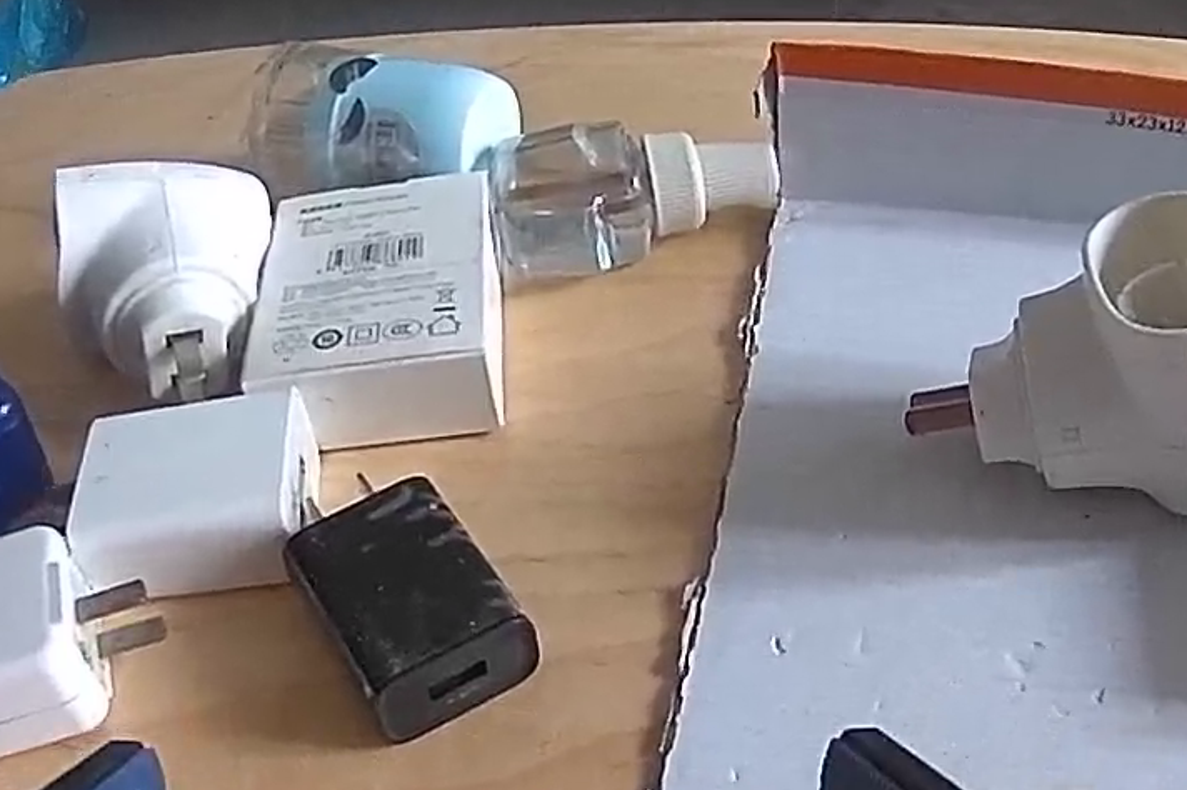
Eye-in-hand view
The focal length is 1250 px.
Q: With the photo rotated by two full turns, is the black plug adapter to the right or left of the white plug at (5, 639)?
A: right
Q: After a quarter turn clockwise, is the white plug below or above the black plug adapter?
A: above
